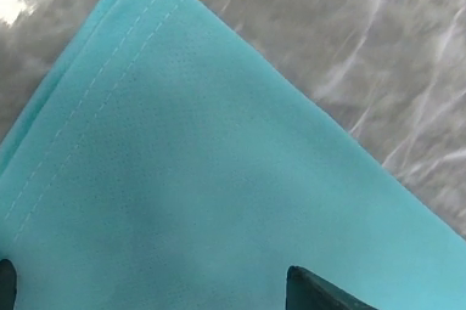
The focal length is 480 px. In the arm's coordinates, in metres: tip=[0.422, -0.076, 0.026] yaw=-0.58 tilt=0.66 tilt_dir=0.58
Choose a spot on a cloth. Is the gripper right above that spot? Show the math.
Cloth: pixel (152, 196)
Where the gripper would land: (138, 260)
Error right in the picture: about 0.005 m
Error up in the picture: about 0.022 m
Picture right, in the arm's axes = (cos(yaw), sin(yaw)) = (cos(-0.58), sin(-0.58)) = (0.836, -0.548)
Picture up, in the arm's axes = (-sin(yaw), cos(yaw)) = (0.548, 0.836)
Move = error right * picture right + error up * picture up = 0.005 * (0.836, -0.548) + 0.022 * (0.548, 0.836) = (0.016, 0.016) m
Goal = tip + move = (0.422, -0.076) + (0.016, 0.016) = (0.438, -0.060) m
Distance to move = sqrt(0.016^2 + 0.016^2) = 0.023 m
Lined up (within 0.02 m)? 0.023 >= 0.02, so no
